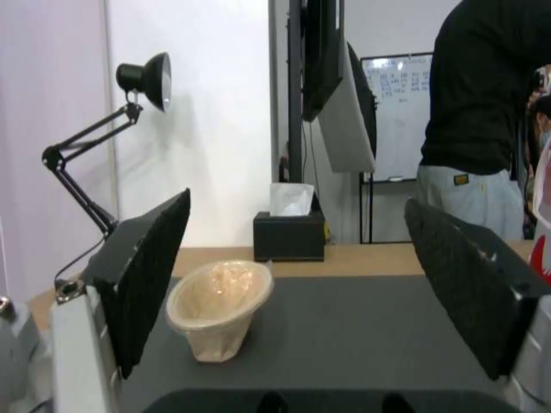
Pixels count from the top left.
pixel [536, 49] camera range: 94.8 centimeters.
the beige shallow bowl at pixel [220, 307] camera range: 49.1 centimeters.
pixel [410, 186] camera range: 284.6 centimeters.
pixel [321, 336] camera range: 44.2 centimeters.
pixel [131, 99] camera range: 80.4 centimeters.
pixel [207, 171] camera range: 93.0 centimeters.
